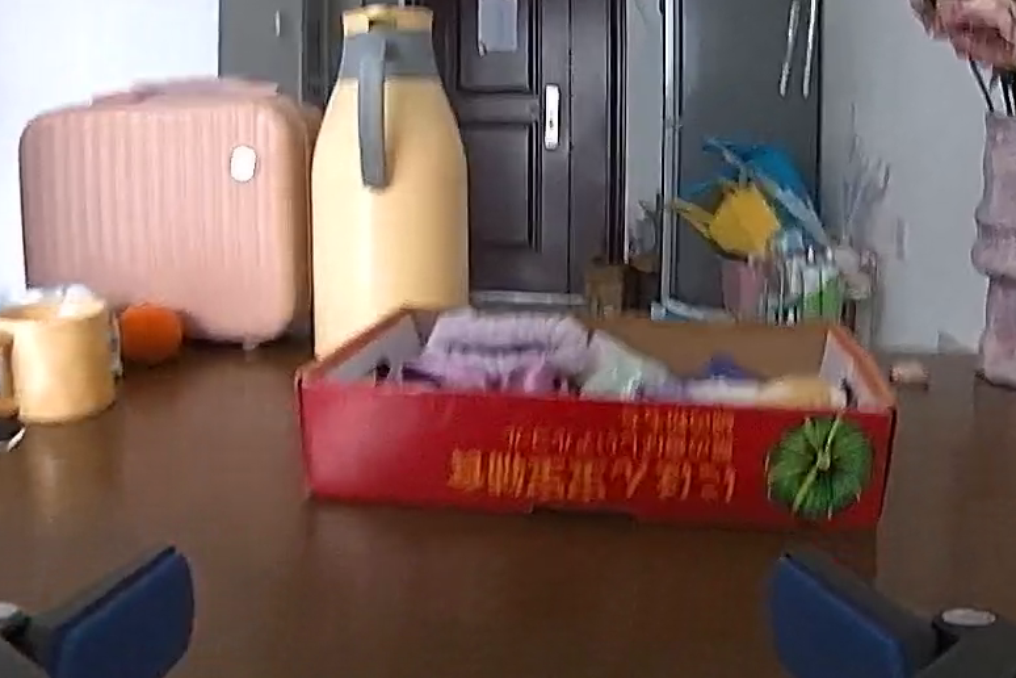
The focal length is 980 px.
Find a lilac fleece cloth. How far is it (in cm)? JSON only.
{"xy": [521, 350], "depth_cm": 65.0}
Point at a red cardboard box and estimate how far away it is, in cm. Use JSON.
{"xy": [390, 444], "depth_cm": 53.5}
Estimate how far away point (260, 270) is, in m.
0.893
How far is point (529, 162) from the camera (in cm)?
520.6
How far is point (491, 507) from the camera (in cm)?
53.4
